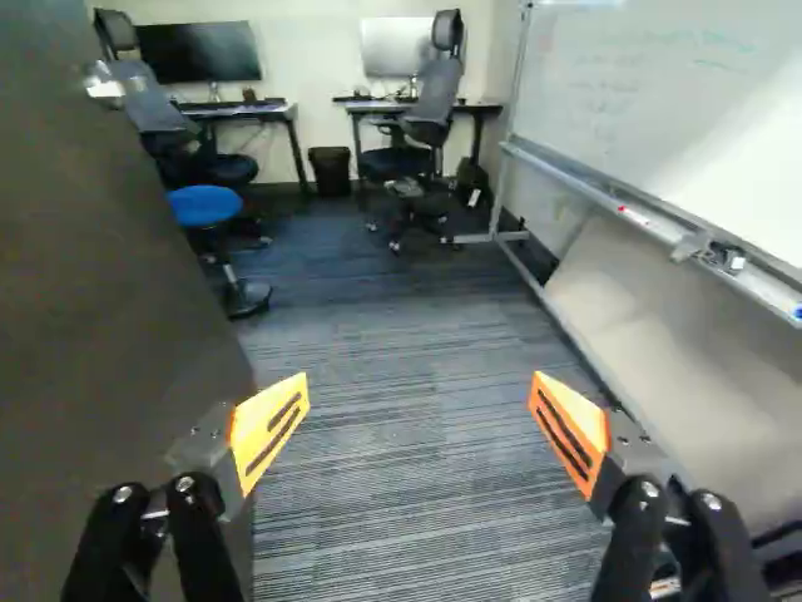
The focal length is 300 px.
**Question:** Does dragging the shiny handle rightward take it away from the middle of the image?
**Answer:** no

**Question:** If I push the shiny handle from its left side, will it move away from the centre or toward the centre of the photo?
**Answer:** toward the centre

